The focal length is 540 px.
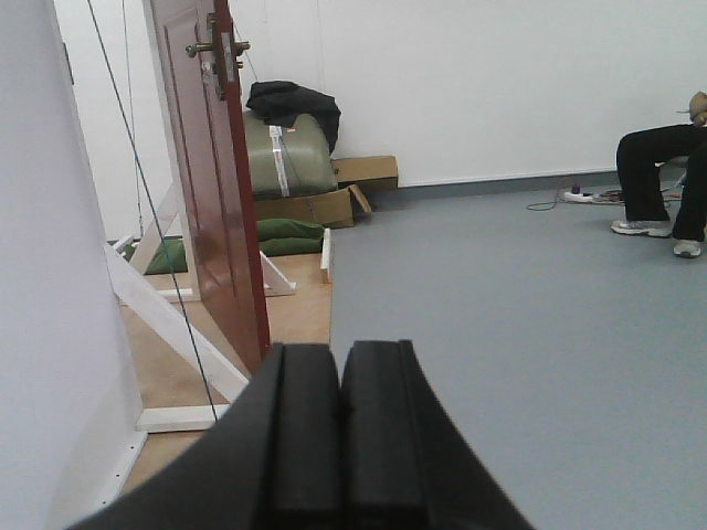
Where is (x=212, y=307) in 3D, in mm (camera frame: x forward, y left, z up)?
(2291, 540, -281)

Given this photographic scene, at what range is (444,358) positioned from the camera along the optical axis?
1.92m

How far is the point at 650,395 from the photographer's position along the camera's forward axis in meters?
1.63

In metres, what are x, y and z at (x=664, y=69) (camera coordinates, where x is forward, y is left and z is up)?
(3.713, -2.180, 1.161)

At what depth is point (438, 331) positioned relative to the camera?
6.890 ft

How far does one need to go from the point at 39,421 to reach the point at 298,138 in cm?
258.8

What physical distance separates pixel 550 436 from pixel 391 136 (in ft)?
8.96

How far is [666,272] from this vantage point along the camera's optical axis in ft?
8.10

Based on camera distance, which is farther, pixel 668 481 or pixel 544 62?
pixel 544 62

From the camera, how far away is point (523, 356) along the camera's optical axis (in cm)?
189.2

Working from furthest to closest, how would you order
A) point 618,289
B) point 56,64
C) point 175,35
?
point 618,289 → point 175,35 → point 56,64

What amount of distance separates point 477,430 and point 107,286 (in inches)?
42.98

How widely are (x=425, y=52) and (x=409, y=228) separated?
1229 mm

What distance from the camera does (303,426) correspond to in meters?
0.09

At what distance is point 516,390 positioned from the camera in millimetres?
1706

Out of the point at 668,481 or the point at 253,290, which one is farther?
the point at 253,290

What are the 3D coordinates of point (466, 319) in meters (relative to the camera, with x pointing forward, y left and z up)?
(2.184, -0.501, -0.316)

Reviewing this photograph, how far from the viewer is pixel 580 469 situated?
1.36m

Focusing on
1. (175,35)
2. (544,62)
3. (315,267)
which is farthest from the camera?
(544,62)

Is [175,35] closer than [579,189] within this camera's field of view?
Yes

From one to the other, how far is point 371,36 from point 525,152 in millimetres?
1362

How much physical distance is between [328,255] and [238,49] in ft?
4.76

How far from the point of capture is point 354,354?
4.80 inches
